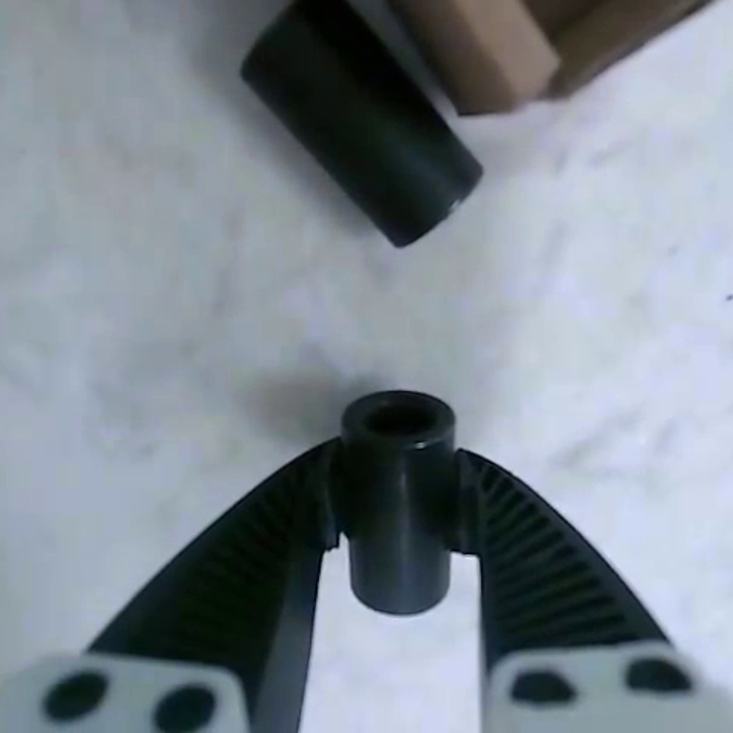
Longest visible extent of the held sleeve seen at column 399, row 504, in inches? 1.5 in
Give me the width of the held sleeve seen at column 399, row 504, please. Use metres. 0.019 m
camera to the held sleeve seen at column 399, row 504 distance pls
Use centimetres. 10.7 cm
